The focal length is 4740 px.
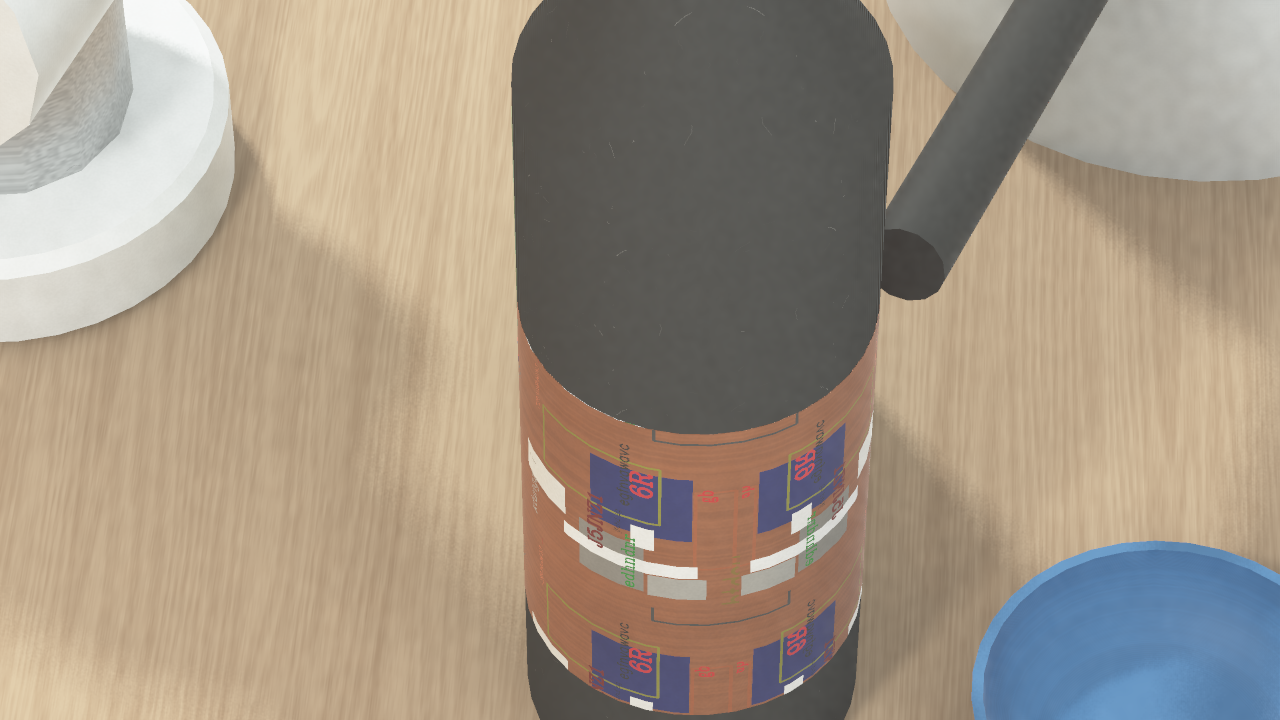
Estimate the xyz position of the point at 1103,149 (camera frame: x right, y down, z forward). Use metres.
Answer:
(0.135, -0.061, 1.377)

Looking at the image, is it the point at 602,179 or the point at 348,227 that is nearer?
the point at 602,179

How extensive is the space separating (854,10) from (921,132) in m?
0.32

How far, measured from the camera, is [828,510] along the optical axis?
1.17m

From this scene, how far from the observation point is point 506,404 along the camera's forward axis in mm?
1326

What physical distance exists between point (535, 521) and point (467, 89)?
245mm

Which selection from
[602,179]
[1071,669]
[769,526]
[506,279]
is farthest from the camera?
[506,279]

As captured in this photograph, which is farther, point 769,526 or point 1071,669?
point 1071,669

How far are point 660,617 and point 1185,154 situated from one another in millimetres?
274

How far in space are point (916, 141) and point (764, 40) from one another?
0.34m

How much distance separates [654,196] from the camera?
41.76 inches

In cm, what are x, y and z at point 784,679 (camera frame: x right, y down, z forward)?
(3.7, 8.2, 120.9)

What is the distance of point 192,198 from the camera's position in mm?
1338

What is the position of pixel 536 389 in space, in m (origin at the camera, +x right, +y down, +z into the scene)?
(-0.025, 0.007, 1.146)

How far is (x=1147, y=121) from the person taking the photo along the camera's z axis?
1.36 meters

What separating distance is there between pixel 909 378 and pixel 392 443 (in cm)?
14.6

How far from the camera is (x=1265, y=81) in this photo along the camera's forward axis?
134.6cm

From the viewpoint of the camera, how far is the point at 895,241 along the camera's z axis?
3.864 feet

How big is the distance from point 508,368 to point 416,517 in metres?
0.06

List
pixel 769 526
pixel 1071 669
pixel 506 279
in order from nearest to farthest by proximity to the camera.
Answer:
pixel 769 526 < pixel 1071 669 < pixel 506 279

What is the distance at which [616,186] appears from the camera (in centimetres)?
106.3

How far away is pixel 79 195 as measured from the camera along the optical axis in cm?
132.9
